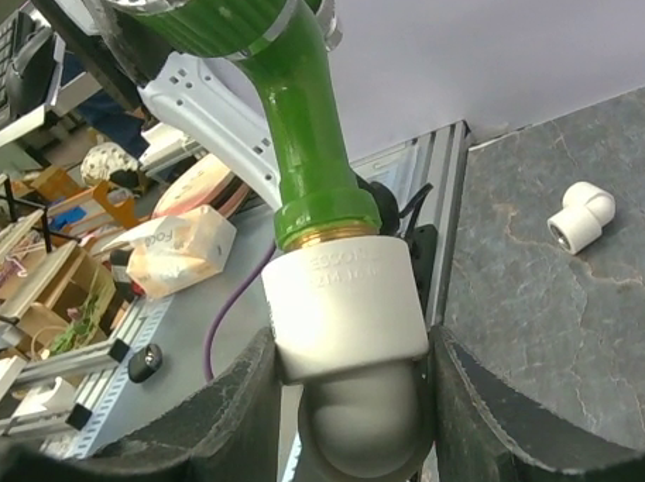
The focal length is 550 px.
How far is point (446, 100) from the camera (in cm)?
74.0
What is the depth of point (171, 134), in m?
1.376
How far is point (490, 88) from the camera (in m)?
0.714
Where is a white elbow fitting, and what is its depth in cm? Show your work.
Pixel: (589, 207)
Opposite edges: (562, 203), (601, 231)
Size in pixels = √((601 − 562)² + (231 − 203)²) = 48 px
Physical size ≈ 4.2 cm
Depth = focal length × physical size ÷ size in pixels = 550 × 4.2 ÷ 48 = 48.1 cm
